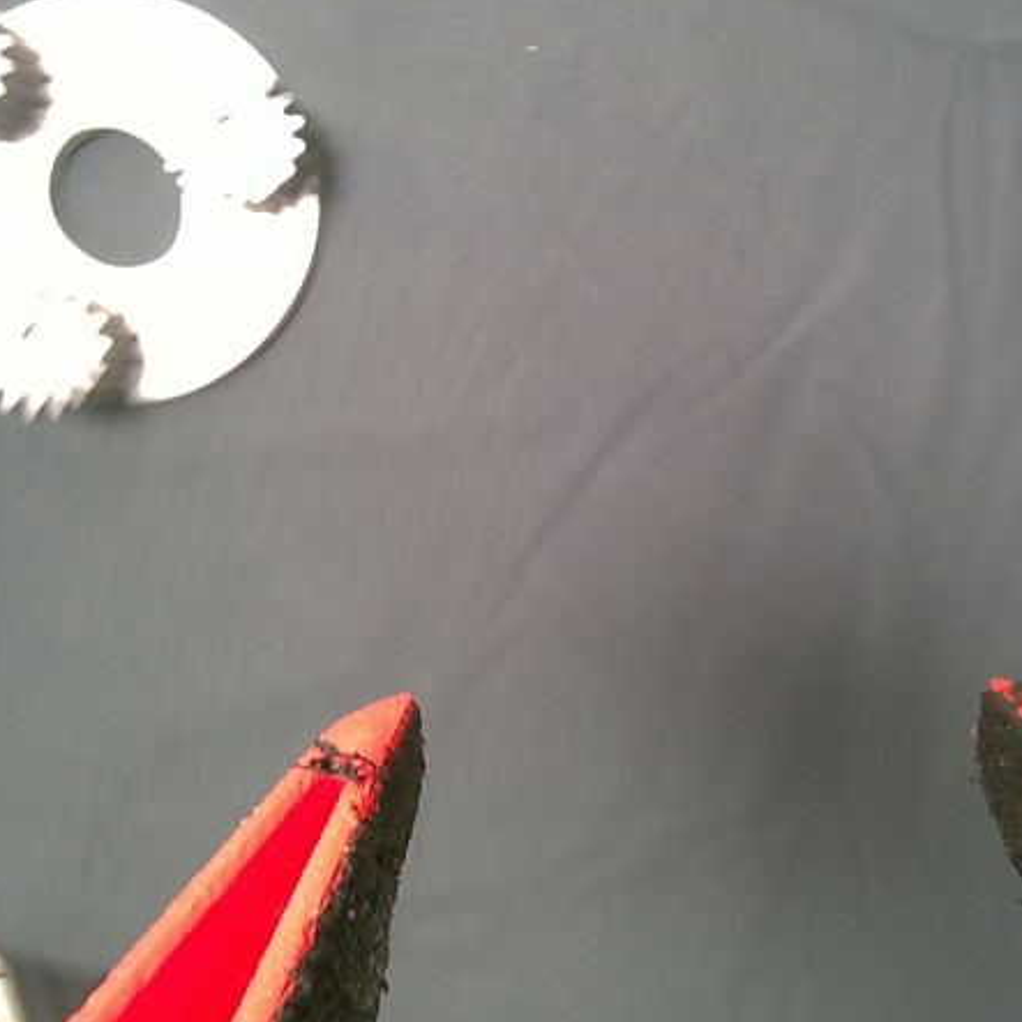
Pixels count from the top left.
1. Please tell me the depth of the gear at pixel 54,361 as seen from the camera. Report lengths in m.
0.304 metres or so.
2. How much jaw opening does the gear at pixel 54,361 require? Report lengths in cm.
The gear at pixel 54,361: about 4.6 centimetres.
